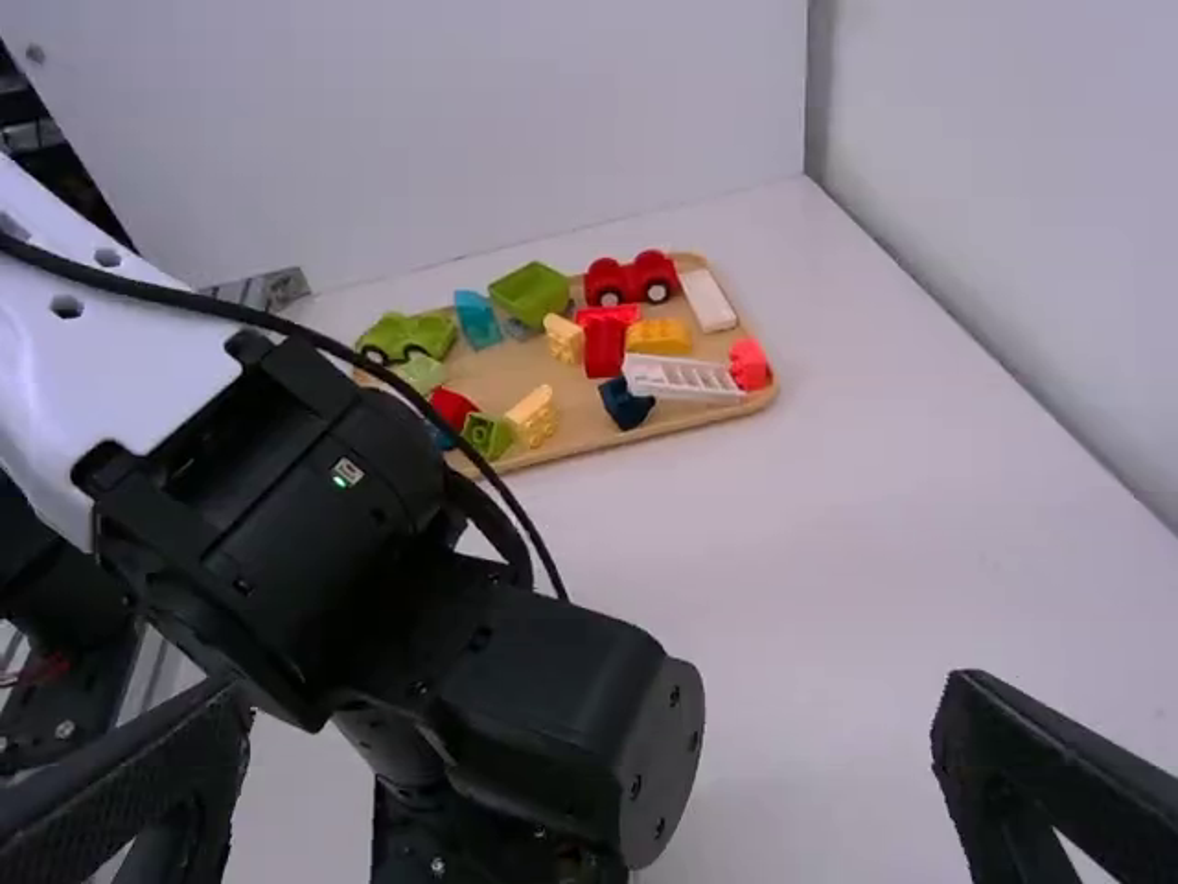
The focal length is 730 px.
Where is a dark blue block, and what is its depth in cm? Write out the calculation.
Position in the image: (628, 409)
Endpoints: (613, 380), (642, 420)
Apparent span = √((642 − 613)² + (420 − 380)²) = 49 px
Actual span ≈ 4.1 cm
Distance from the camera = focal length × actual span ÷ apparent span = 730 × 4.1 ÷ 49 = 61.1 cm
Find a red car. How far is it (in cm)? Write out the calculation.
Position in the image: (615, 284)
Endpoints: (584, 280), (676, 276)
Apparent span = √((676 − 584)² + (280 − 276)²) = 92 px
Actual span ≈ 9.3 cm
Distance from the camera = focal length × actual span ÷ apparent span = 730 × 9.3 ÷ 92 = 73.8 cm
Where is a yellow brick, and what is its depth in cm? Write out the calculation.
Position in the image: (652, 336)
Endpoints: (626, 337), (691, 337)
Apparent span = 691 − 626 = 65 px
Actual span ≈ 5.9 cm
Distance from the camera = focal length × actual span ÷ apparent span = 730 × 5.9 ÷ 65 = 66.3 cm
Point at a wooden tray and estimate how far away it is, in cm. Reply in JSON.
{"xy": [497, 376], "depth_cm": 68.8}
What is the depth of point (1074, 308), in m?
0.53
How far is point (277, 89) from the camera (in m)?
0.73
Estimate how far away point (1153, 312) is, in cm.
46.0
